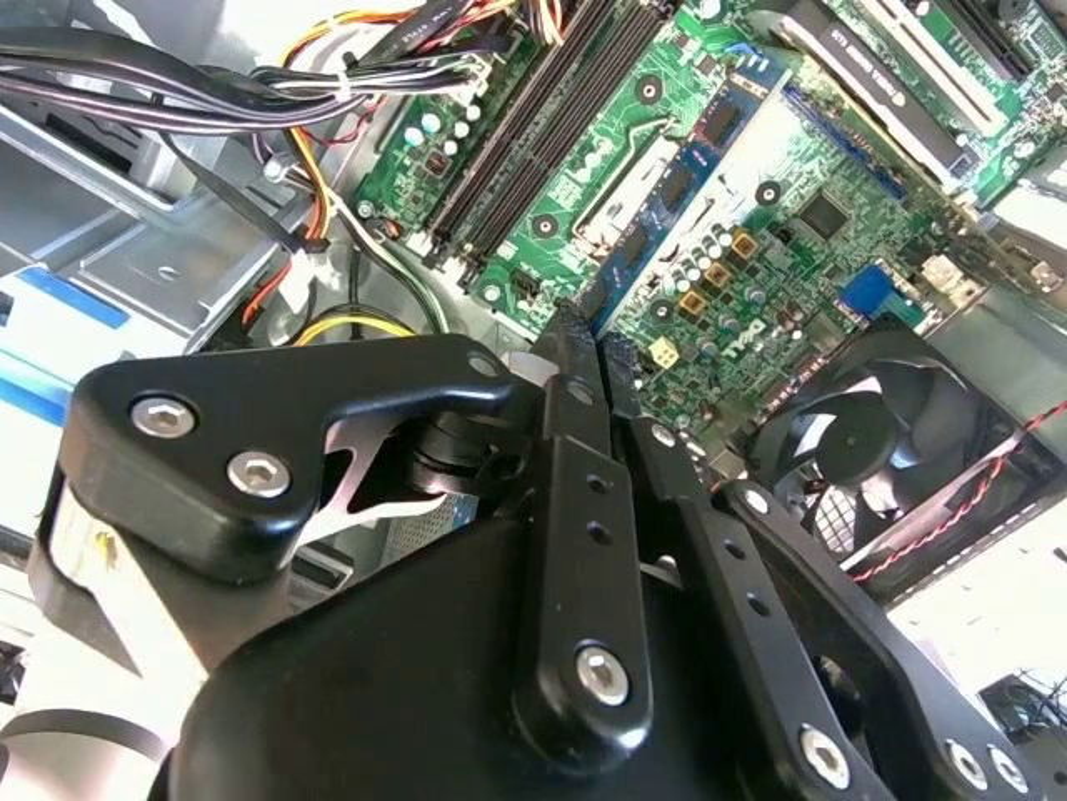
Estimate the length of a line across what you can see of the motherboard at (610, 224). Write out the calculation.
Real size ≈ 25.6 cm
Edge pixels: (374, 224), (992, 224)
Apparent size = 992 − 374 = 618 px
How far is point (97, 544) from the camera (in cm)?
7.4
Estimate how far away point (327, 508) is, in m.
0.093
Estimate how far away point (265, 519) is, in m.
0.069
